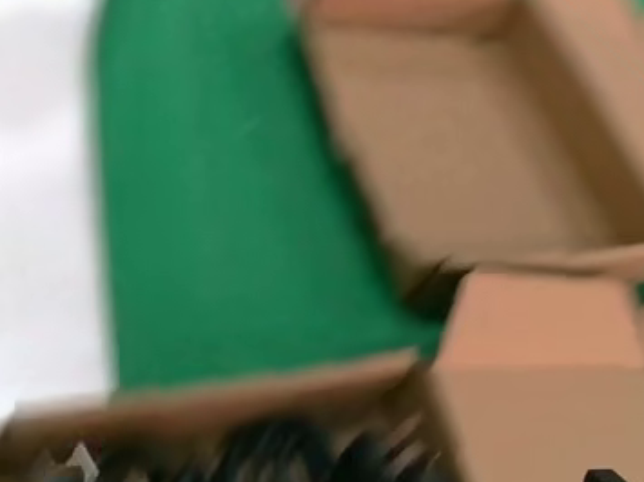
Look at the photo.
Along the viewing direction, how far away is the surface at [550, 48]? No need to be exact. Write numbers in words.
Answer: Five hundred forty-three millimetres
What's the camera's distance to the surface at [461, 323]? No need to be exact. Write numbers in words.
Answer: Three hundred fifty-two millimetres
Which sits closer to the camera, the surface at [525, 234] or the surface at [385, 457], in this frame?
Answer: The surface at [385, 457]
